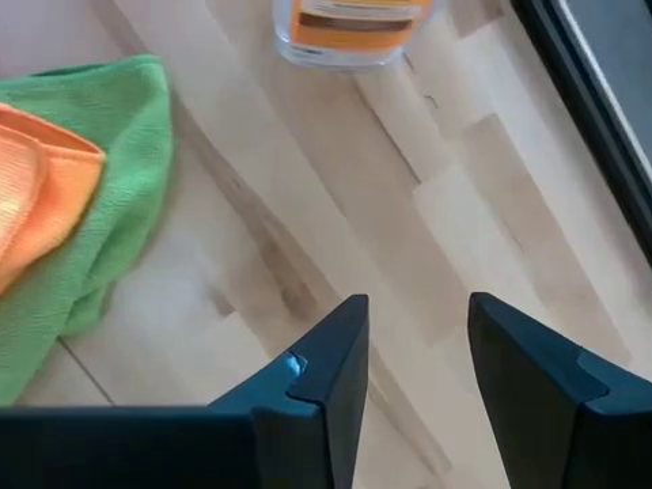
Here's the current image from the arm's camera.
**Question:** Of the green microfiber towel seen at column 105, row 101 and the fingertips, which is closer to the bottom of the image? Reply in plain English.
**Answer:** The fingertips are closer to the bottom edge than the green microfiber towel seen at column 105, row 101.

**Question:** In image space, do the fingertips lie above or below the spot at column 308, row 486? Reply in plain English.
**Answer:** In the frame, the fingertips are above the spot at column 308, row 486.

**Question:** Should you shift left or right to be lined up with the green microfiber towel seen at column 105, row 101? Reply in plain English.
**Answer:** I'm going with left.

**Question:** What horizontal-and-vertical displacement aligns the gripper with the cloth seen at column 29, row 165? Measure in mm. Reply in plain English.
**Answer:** Jog 180 mm to the left and 17 mm up.

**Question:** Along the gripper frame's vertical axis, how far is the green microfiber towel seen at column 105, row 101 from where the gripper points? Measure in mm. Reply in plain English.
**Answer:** Target offset 43 mm up.

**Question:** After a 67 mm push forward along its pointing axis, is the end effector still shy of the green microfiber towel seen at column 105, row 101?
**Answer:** yes

